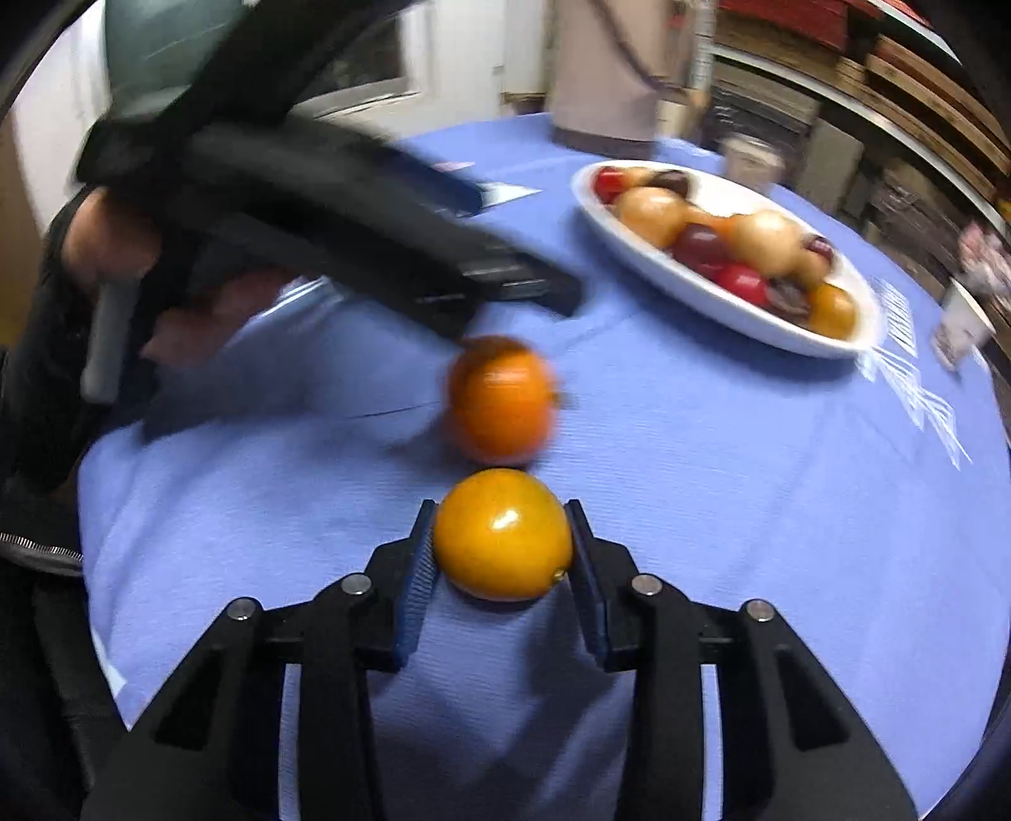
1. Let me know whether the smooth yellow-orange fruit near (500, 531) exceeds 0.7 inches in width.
yes
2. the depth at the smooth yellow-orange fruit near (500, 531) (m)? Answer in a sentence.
In this image, the depth of the smooth yellow-orange fruit near (500, 531) is roughly 0.094 meters.
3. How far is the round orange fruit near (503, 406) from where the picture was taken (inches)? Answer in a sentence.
The camera sees the round orange fruit near (503, 406) at a depth of 4.7 inches.
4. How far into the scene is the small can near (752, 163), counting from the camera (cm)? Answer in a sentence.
The camera sees the small can near (752, 163) at a depth of 26.8 centimeters.
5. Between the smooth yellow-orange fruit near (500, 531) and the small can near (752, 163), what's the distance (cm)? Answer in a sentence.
From the smooth yellow-orange fruit near (500, 531) to the small can near (752, 163) it is 42.1 centimeters.
